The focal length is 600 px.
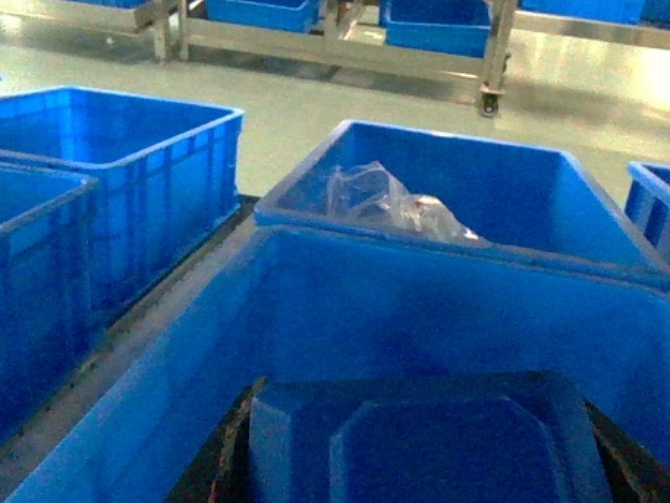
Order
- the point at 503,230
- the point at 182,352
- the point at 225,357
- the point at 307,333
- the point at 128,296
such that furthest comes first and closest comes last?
the point at 503,230 → the point at 128,296 → the point at 307,333 → the point at 225,357 → the point at 182,352

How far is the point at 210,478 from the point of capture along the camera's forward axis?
0.067 meters

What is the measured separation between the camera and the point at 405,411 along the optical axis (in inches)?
2.87

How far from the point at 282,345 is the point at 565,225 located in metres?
0.452

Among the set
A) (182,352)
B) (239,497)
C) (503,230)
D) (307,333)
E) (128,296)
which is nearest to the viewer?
(239,497)

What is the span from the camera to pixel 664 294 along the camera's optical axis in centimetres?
42.8

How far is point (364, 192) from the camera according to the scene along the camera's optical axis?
73.7cm

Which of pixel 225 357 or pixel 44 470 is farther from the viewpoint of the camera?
pixel 225 357

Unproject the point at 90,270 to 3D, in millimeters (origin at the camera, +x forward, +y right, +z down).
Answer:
(551, -225, 18)

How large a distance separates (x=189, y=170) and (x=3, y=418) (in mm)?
404

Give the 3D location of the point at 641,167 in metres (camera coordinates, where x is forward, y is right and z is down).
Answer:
(0.835, 0.436, -0.119)

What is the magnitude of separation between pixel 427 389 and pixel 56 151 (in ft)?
3.296

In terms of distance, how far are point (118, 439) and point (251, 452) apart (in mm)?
201

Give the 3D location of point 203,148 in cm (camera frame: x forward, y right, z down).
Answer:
(80.6, -17.6, -13.7)

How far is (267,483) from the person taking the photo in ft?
0.232

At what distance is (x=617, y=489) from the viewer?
0.233ft

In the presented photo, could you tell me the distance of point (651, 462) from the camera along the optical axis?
7.1cm

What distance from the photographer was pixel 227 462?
69 millimetres

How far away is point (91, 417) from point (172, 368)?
0.189ft

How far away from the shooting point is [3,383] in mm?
443

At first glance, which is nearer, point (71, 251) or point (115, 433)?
point (115, 433)

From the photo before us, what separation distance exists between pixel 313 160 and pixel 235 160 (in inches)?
11.23
